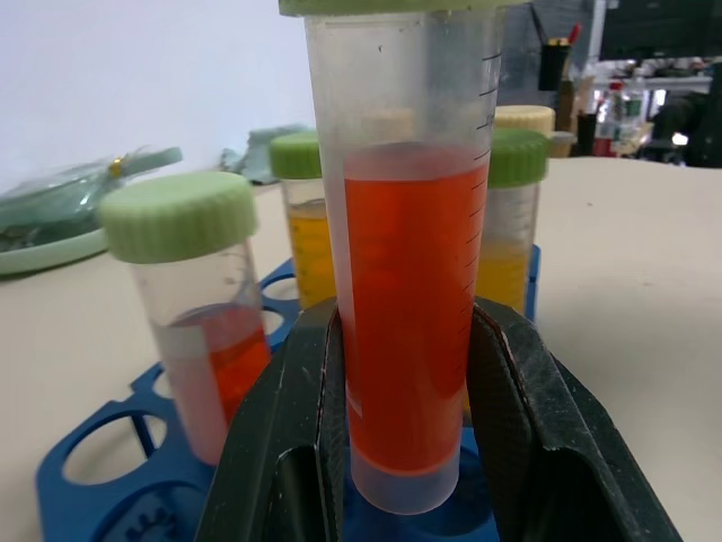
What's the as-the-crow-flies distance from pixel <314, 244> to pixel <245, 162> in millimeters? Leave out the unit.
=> 497
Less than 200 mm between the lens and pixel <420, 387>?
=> yes
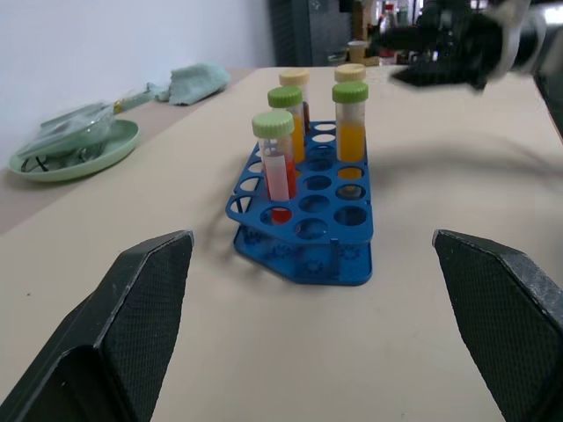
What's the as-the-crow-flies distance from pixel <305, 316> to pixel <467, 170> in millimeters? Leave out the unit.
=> 269
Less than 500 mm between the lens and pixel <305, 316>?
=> yes
